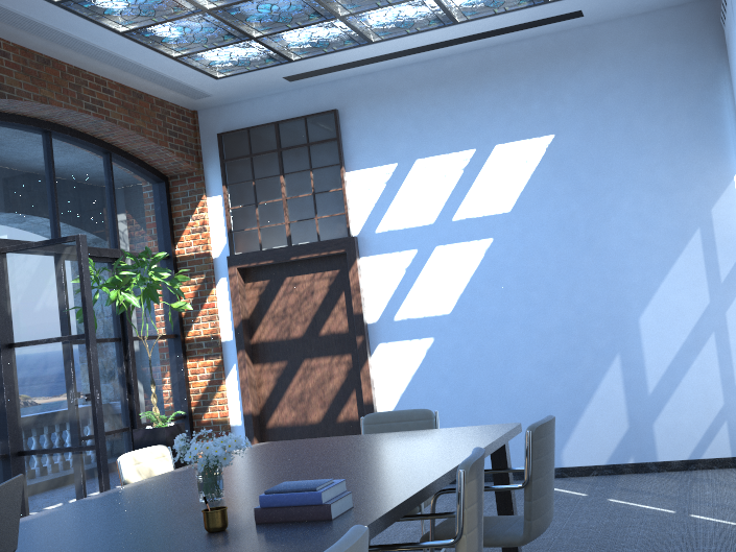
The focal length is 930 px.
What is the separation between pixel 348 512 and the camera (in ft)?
10.8

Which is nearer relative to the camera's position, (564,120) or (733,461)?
(733,461)

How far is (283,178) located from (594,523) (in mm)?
4619

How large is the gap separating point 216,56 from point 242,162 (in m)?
1.56

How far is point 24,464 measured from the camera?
23.3ft

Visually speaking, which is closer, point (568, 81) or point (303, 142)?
point (568, 81)

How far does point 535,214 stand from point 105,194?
402 centimetres

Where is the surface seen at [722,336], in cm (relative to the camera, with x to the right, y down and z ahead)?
(301, 51, 787)

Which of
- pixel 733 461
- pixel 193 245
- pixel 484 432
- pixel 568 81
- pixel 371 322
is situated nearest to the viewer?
pixel 484 432

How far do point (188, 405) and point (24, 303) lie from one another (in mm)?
2713

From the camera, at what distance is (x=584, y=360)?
8253 millimetres

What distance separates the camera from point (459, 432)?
18.1 ft

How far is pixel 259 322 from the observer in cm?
942

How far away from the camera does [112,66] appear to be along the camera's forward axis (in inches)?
310

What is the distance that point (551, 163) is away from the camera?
840 cm

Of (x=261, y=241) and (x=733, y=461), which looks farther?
(x=261, y=241)

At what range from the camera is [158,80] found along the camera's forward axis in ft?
27.7

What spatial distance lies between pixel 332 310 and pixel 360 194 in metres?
1.18

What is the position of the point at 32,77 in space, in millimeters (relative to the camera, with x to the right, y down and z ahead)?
(-2637, -1561, 7272)

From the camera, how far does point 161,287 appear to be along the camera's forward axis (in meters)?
8.53

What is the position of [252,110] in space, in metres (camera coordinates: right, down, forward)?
(-1.18, -1.69, 9.45)

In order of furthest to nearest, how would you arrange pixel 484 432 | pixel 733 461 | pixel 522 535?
pixel 733 461, pixel 484 432, pixel 522 535

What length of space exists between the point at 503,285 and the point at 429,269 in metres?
0.72
